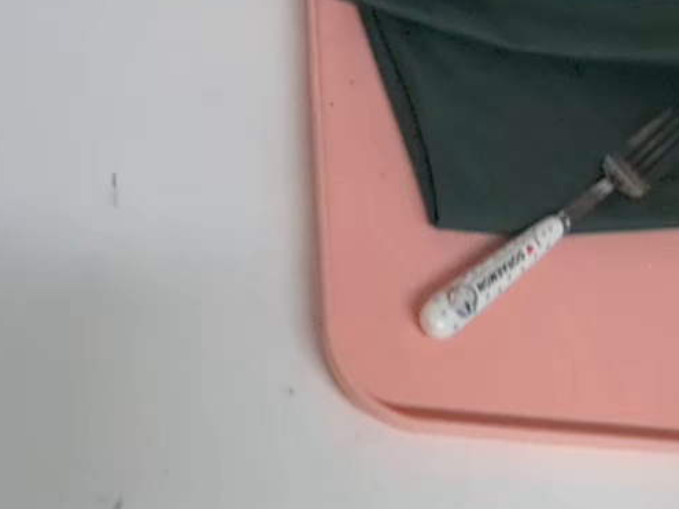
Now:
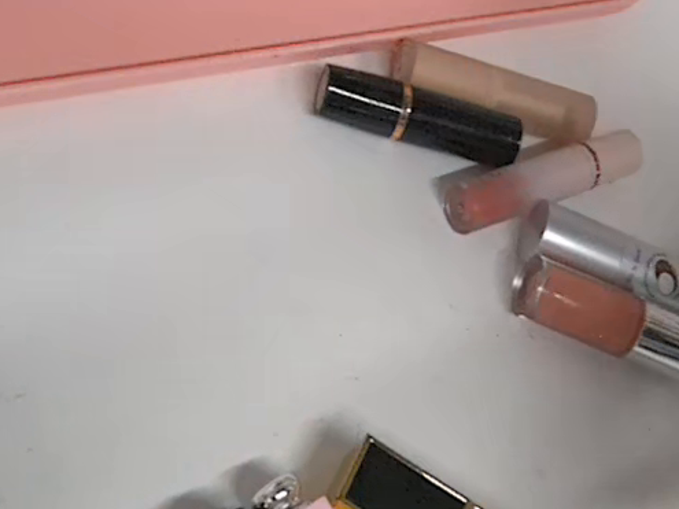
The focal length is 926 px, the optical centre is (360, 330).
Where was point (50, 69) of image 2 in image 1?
[551, 413]
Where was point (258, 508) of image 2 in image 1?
out of view
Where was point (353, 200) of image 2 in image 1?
out of view
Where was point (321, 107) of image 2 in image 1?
out of view
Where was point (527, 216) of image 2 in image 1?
out of view
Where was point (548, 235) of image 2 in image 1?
out of view
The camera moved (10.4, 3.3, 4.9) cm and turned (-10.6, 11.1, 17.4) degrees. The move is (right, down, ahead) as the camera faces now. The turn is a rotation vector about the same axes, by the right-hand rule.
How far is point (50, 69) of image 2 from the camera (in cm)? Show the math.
Match in image 1: (551, 413)
Lens distortion: small, but non-square pixels can throw off triangulation
Estimated depth ≈ 31.2 cm
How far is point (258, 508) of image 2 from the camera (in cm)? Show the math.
Match in image 1: out of view, so can't triangulate
Estimated depth ≈ 26.6 cm
